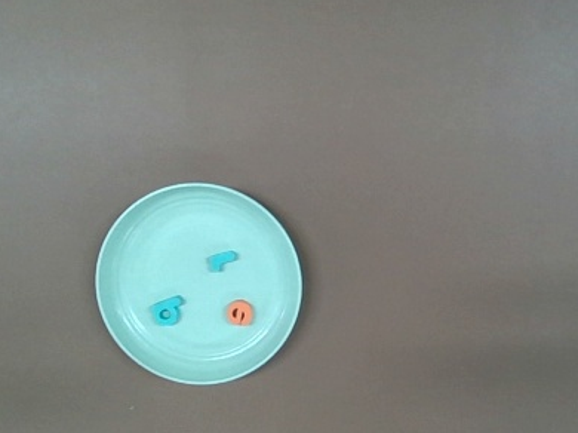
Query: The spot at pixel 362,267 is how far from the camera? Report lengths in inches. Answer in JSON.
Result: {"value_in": 22.5}
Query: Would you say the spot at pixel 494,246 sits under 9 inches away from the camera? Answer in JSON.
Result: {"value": false}
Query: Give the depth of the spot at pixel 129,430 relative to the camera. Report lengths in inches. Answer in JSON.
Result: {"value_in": 23.5}
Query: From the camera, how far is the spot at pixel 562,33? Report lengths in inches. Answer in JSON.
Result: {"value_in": 21.4}
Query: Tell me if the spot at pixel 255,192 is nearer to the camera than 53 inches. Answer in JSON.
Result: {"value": true}
